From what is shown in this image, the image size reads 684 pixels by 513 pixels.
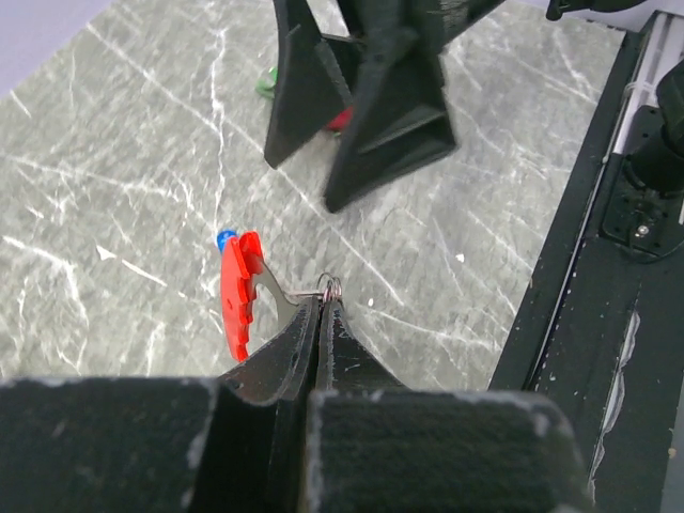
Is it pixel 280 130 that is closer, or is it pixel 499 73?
pixel 280 130

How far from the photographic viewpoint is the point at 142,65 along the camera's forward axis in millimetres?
577

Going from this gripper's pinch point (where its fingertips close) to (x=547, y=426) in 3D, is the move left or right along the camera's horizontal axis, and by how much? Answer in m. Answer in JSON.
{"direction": "right", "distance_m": 0.022}

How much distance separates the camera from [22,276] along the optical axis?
1.474 feet

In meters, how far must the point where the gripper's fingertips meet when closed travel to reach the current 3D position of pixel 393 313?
0.28

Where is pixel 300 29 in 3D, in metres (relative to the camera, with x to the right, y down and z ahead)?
(-0.025, -0.143, 0.258)

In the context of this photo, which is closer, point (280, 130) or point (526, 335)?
point (280, 130)

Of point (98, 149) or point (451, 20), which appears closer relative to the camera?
point (451, 20)

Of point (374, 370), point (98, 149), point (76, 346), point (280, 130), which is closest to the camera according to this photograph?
point (374, 370)

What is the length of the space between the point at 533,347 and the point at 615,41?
0.46 metres

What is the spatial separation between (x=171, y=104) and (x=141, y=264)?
0.23 metres

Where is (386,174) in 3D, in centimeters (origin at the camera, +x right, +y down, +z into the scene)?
(2.5, -4.6, 23.0)

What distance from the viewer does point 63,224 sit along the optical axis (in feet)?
1.55

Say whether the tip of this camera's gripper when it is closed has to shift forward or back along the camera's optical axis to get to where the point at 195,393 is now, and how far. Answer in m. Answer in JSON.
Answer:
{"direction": "back", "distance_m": 0.115}

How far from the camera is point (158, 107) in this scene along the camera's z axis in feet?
1.78

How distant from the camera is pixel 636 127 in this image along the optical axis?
0.49 m

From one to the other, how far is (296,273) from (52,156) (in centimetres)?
35.2

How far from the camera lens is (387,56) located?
0.620 feet

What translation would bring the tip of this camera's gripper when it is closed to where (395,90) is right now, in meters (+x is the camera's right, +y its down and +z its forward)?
(0.033, -0.101, 0.056)

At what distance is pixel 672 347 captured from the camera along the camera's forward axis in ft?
1.28

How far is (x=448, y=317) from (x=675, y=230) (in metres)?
0.26

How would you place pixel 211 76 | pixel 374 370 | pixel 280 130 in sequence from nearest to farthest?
pixel 374 370
pixel 280 130
pixel 211 76

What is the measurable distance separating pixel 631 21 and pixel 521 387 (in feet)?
1.86

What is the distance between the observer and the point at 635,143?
0.48 meters

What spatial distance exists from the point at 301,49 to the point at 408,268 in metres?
0.24

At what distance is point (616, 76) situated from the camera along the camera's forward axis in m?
0.55

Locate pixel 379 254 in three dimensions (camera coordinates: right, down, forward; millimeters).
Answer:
(42, -5, 445)
